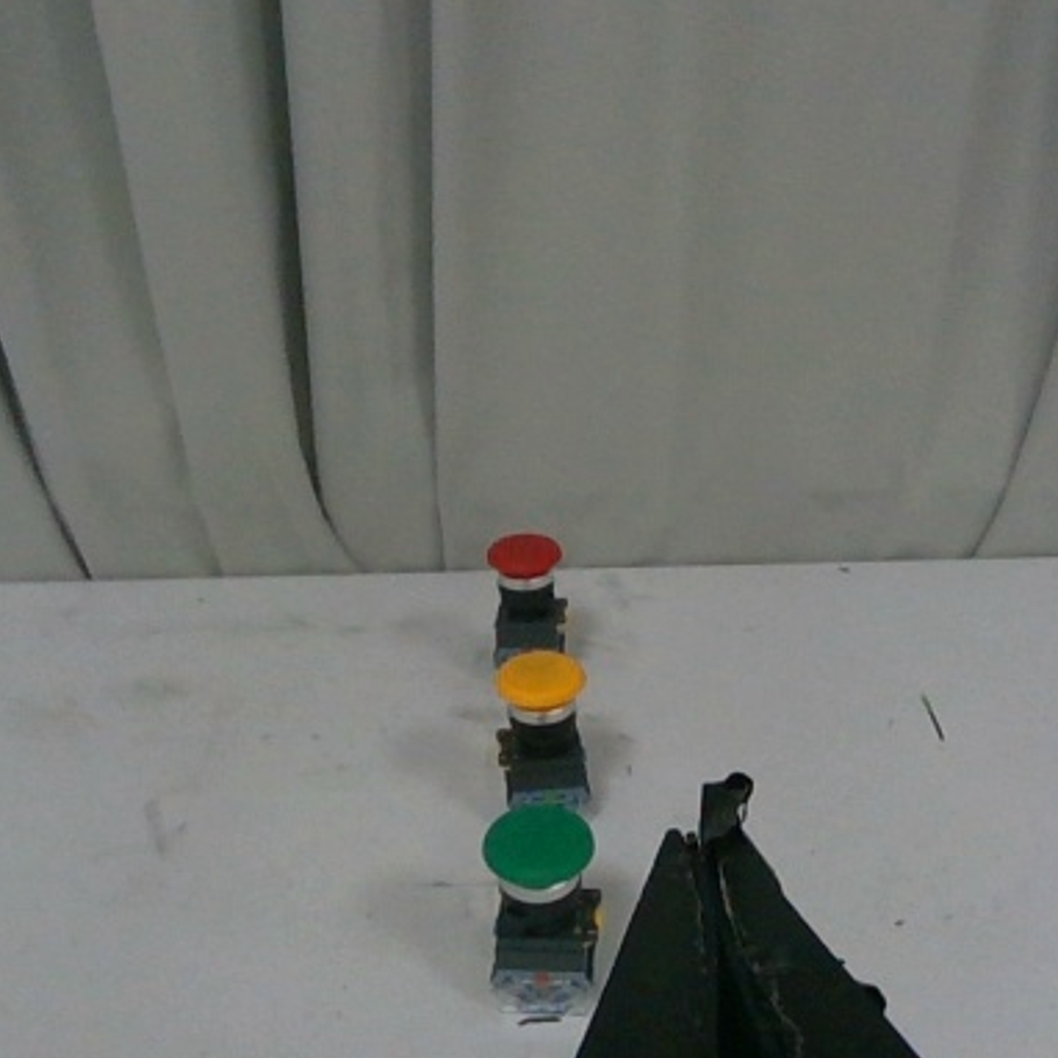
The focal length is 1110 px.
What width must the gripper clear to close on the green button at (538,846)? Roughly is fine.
Around 0.04 m
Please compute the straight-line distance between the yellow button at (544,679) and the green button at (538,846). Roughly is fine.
Around 0.10 m
